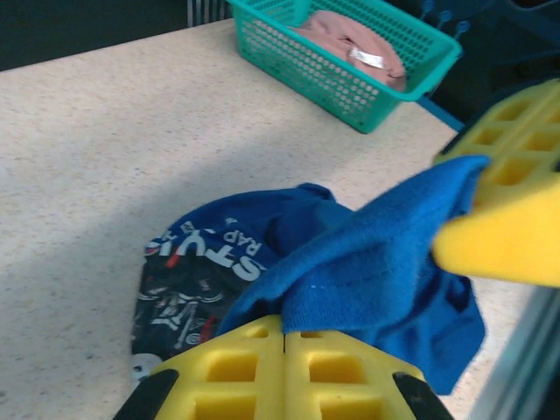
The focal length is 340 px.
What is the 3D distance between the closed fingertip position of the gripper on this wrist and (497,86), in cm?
13.5

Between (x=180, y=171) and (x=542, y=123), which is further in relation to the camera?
(x=180, y=171)

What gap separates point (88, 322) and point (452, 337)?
361 millimetres

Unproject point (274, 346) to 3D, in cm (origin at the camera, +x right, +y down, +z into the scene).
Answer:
(-0.1, 2.9, 7.3)

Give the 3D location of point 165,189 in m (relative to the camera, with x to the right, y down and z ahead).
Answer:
(-0.139, -0.025, 0.416)

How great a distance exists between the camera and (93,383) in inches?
11.31

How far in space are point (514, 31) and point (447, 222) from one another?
61.3cm

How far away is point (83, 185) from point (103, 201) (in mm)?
34

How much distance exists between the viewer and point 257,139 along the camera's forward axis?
19.66 inches

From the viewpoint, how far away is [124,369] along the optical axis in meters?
0.30

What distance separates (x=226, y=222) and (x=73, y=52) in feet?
1.32

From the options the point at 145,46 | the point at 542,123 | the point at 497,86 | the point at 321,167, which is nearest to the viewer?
the point at 542,123

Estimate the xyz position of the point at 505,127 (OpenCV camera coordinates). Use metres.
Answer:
(0.072, -0.026, 0.107)

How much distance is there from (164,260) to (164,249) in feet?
0.04

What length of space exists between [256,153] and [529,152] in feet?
1.34

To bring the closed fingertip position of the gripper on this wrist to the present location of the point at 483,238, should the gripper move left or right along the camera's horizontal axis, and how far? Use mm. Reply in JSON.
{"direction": "right", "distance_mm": 53}

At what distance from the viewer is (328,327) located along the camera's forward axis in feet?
0.26

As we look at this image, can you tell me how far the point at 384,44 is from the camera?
0.63m

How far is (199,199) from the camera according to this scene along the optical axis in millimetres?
418

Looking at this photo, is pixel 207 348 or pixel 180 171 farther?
pixel 180 171

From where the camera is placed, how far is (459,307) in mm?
365

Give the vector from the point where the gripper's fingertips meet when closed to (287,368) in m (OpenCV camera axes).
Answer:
(0.000, -0.004, -0.029)

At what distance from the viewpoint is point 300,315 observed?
0.08 meters

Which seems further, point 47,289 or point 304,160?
point 304,160

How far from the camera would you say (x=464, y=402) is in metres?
0.34

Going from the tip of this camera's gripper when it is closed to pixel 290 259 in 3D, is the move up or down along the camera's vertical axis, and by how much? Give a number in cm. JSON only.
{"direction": "up", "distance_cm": 2.2}

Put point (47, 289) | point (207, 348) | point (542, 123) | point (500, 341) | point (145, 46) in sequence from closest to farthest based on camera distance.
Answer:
1. point (207, 348)
2. point (542, 123)
3. point (47, 289)
4. point (500, 341)
5. point (145, 46)
